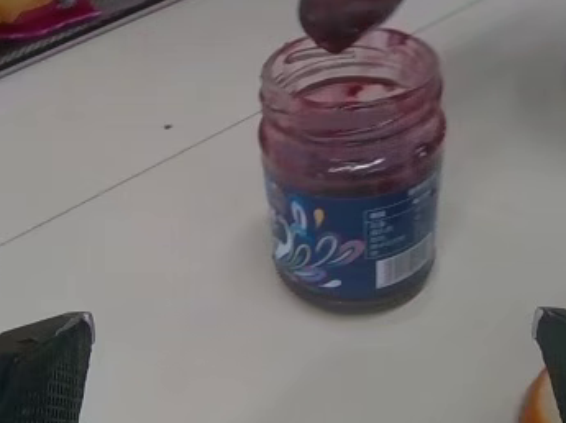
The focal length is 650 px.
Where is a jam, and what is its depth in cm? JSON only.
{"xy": [351, 128], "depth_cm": 17.3}
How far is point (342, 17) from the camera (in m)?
0.17
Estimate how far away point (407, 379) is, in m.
0.20
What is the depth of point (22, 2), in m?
0.40
